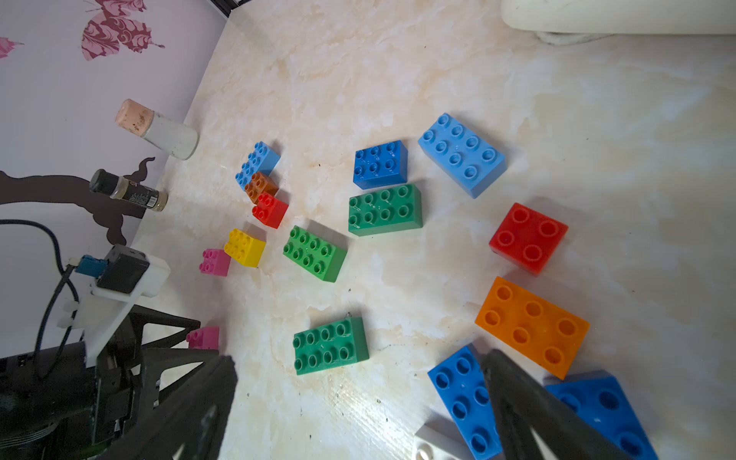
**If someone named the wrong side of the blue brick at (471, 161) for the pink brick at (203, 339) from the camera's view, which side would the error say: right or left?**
right

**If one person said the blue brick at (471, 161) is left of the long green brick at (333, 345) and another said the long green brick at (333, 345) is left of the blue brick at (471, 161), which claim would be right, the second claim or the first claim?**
the second claim

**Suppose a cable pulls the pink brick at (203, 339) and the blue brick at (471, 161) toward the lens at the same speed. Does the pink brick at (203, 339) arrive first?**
no

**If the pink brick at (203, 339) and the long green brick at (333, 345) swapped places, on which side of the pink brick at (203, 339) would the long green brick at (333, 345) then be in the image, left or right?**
left

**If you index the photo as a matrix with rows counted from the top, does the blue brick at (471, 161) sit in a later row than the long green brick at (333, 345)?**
no

